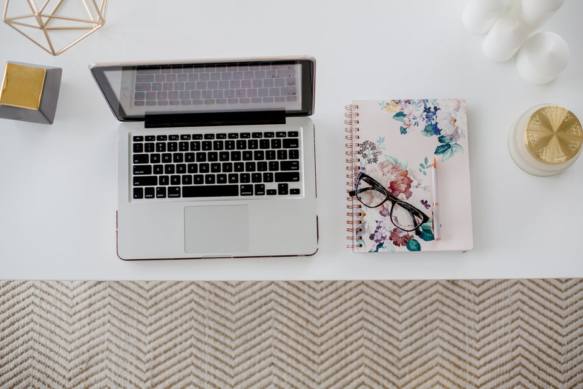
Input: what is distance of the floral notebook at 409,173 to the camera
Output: The z-distance from the camera to the floral notebook at 409,173 is 96.8 cm.
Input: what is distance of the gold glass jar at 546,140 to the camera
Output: The z-distance from the camera to the gold glass jar at 546,140 is 93.5 cm.
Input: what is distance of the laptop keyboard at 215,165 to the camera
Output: The z-distance from the camera to the laptop keyboard at 215,165 is 95.1 cm.
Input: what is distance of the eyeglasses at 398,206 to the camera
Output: The z-distance from the camera to the eyeglasses at 398,206 is 96.3 cm.
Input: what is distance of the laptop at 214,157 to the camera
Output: The z-distance from the camera to the laptop at 214,157 is 95.2 cm.
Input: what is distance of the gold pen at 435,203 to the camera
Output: The z-distance from the camera to the gold pen at 435,203 is 95.4 cm.
